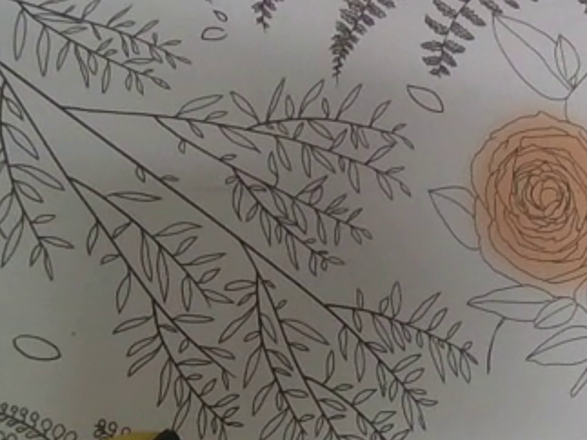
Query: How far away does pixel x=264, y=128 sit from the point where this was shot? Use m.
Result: 0.147 metres
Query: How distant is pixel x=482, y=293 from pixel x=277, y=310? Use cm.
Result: 4.3 centimetres
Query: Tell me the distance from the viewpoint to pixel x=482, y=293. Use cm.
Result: 14.7 centimetres
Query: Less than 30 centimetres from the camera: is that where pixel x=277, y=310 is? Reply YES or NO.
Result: YES
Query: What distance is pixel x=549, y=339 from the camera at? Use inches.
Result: 5.8 inches
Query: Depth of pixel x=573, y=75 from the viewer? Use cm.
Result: 16.0 centimetres
